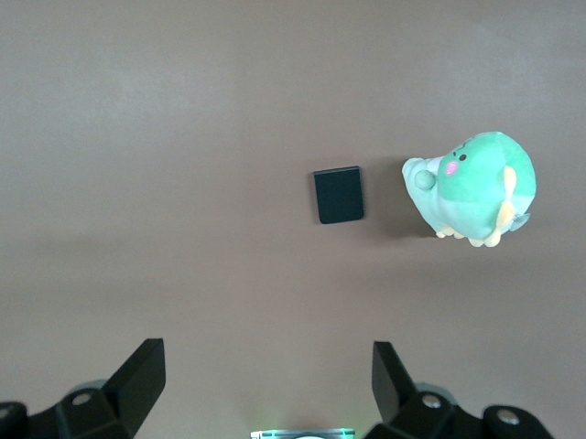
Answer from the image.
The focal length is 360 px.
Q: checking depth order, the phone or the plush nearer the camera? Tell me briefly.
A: The plush, by the look of it.
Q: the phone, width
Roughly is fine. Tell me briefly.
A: About 0.08m, judging by the image.
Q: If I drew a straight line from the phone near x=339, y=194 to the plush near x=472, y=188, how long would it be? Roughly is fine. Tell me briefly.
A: About 0.21m apart.
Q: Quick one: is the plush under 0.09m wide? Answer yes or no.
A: No.
